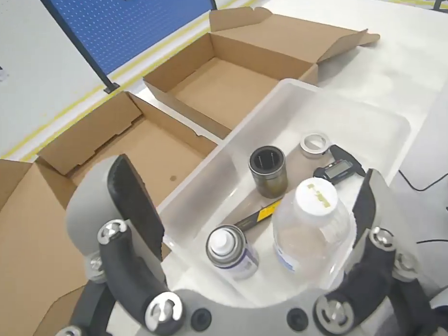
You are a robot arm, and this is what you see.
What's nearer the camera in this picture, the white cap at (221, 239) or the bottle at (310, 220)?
the bottle
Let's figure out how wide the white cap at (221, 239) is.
around 2.3 cm
